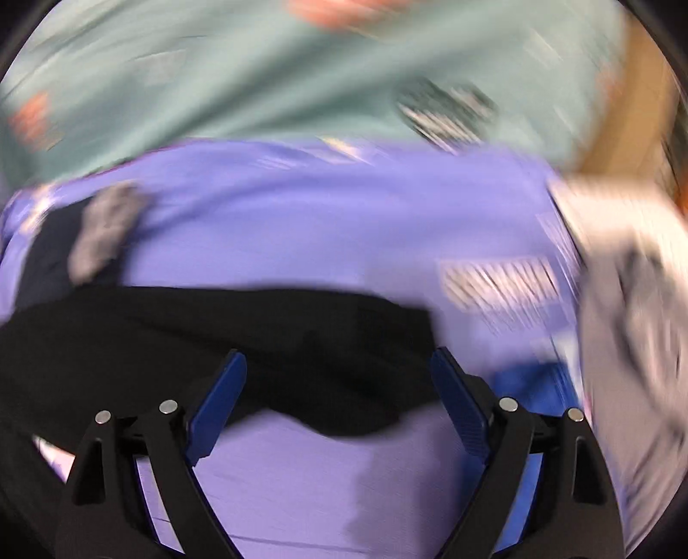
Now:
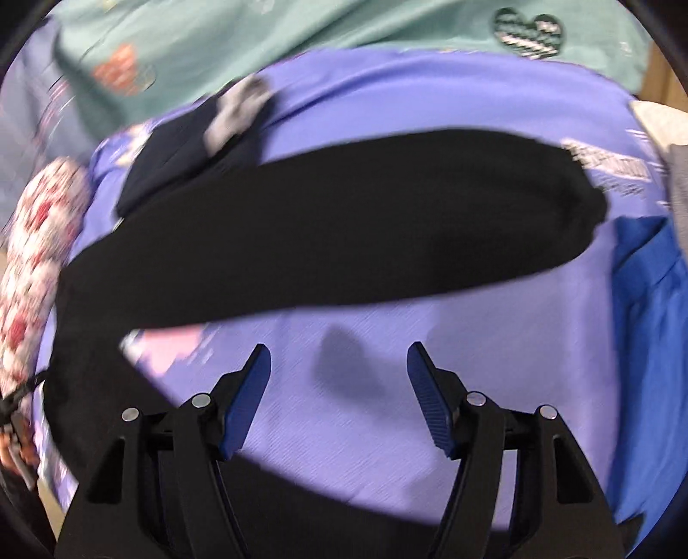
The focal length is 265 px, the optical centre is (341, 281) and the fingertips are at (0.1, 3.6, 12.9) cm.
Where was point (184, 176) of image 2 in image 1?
[61, 300]
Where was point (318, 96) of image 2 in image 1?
[191, 209]
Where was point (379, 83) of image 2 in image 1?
[257, 198]
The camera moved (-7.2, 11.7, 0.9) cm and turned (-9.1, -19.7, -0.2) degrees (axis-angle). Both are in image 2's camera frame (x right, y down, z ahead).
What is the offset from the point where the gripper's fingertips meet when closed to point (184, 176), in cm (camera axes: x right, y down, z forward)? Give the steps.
Match in image 1: (61, 300)
Lens distortion: too large to triangulate
Estimated depth ≈ 22.6 cm
Right of the camera ≈ -16.3 cm
Down from the camera ≈ -11.0 cm
From the fingertips = (right, down, depth) − fingertips = (-16.3, -11.0, 22.6) − (0.1, 3.6, 12.9) = (-16.4, -14.6, 9.7) cm
Is that point where the fingertips would close? no
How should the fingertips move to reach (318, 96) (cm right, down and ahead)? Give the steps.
Match in image 1: (191, 209)
Lens distortion: too large to triangulate
Estimated depth ≈ 23.6 cm
Right of the camera ≈ -2.5 cm
Down from the camera ≈ -20.0 cm
From the fingertips = (right, down, depth) − fingertips = (-2.5, -20.0, 23.6) − (0.1, 3.6, 12.9) = (-2.6, -23.6, 10.7) cm
Is that point where the fingertips would close? no
